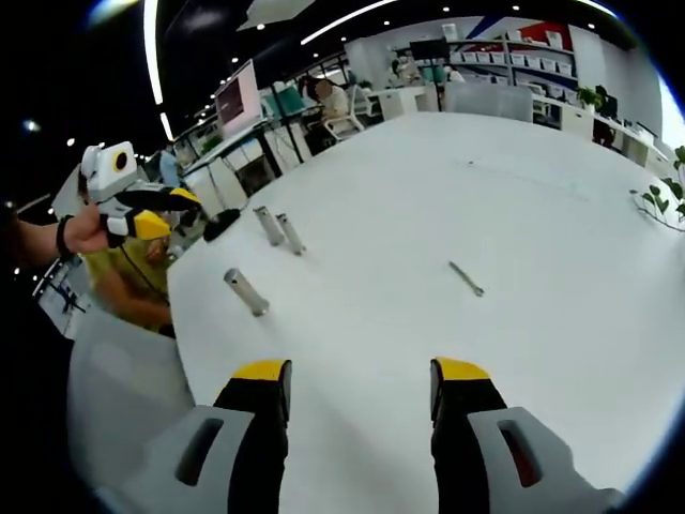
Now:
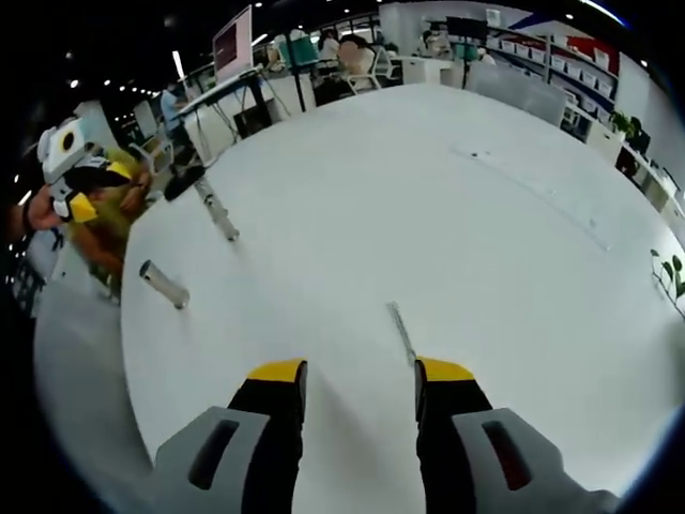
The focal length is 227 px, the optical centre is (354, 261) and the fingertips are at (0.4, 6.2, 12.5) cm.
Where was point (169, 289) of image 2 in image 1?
[253, 294]
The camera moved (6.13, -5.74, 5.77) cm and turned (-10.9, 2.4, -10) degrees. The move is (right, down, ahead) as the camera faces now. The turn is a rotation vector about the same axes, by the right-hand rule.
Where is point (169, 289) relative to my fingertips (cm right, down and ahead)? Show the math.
Same point in image 1: (253, 294)
Lens distortion: too large to triangulate
Depth by eye ≈ 16.8 cm
Right of the camera ≈ -18.2 cm
Down from the camera ≈ 2.8 cm
Offset = (right, down, depth) - fingertips = (-18.2, 2.8, 16.8) - (0.4, 6.2, 12.5) = (-18.6, -3.4, 4.3) cm
If I closed now, would that point be between the fingertips? no
